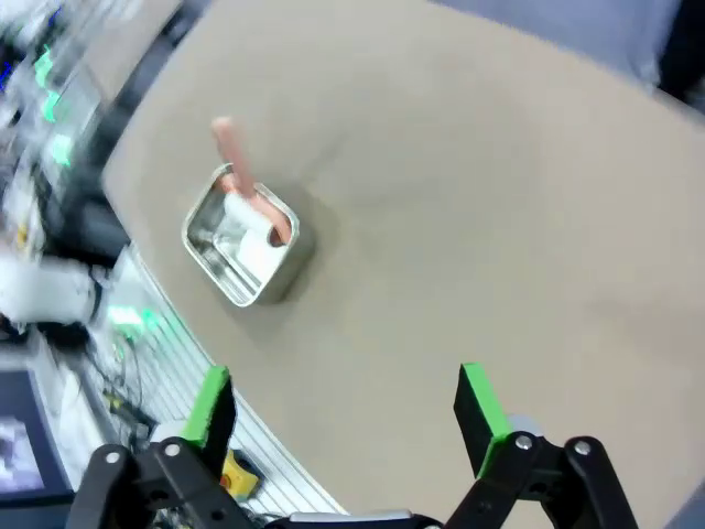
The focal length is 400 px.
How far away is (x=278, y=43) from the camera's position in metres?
0.610

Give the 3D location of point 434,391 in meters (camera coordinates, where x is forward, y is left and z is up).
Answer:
(0.386, -0.082, -0.119)

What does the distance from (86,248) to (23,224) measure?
17.54 inches

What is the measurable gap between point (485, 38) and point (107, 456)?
536 millimetres

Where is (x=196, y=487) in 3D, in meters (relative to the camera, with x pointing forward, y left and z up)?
(0.076, 0.035, -0.048)

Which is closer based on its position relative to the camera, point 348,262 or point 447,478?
point 447,478

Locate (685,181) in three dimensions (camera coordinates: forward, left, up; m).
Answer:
(0.290, -0.329, 0.091)

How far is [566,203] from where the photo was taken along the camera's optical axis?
1.155 feet

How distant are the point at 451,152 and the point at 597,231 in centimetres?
18.1

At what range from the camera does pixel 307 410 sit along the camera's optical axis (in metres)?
0.455

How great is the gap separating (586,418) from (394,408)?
19.5 centimetres

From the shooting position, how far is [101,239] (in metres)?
1.881

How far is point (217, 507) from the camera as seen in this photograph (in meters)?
0.071

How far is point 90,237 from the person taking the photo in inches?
71.14

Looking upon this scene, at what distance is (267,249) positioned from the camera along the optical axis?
0.528 meters

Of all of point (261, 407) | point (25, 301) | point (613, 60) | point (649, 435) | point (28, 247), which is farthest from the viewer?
point (28, 247)

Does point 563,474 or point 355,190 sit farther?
point 355,190

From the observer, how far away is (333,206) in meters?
0.488

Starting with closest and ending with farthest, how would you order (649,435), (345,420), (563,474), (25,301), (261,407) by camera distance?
(563,474) < (649,435) < (345,420) < (261,407) < (25,301)

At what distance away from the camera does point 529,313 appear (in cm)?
35.4

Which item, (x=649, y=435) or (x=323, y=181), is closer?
(x=649, y=435)

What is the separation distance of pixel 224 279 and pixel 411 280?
24.6cm

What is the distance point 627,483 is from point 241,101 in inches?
29.34
